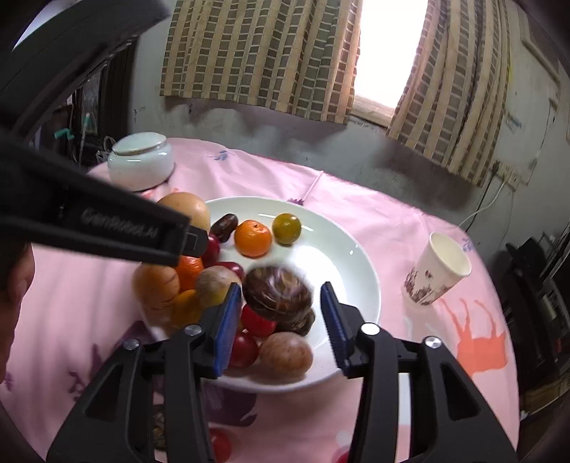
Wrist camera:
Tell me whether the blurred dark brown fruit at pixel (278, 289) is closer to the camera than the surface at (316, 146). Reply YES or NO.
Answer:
YES
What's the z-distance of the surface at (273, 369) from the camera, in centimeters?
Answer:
13.7 cm
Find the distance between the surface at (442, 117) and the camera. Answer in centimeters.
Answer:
51.2 cm
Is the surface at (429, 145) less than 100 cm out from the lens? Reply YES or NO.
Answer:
YES
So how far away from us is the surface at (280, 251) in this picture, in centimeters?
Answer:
27.8 cm
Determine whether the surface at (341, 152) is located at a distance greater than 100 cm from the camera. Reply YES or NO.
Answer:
NO
